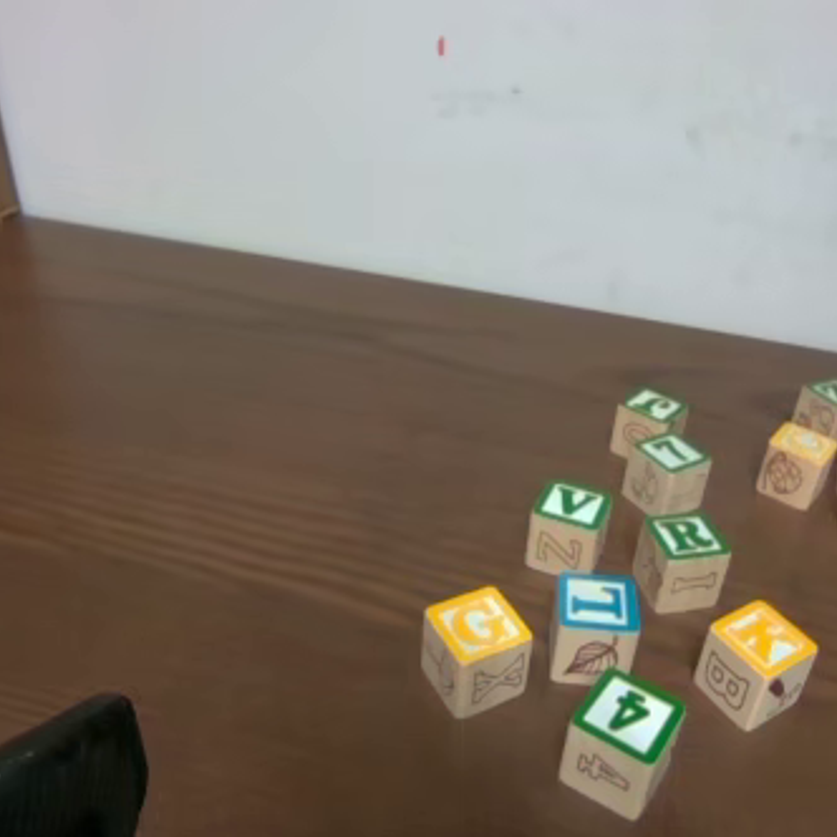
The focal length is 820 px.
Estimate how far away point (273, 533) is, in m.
0.373
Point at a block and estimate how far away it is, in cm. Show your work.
Pixel: (629, 717)
Endpoints: (590, 798), (651, 685)
Apparent span = √((651 − 590)² + (798 − 685)²) = 128 px
Real span ≈ 4.3 cm
Depth = focal length × real span / apparent span = 820 × 4.3 / 128 = 27.5 cm
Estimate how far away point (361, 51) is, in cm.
55.7
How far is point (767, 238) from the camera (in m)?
0.570
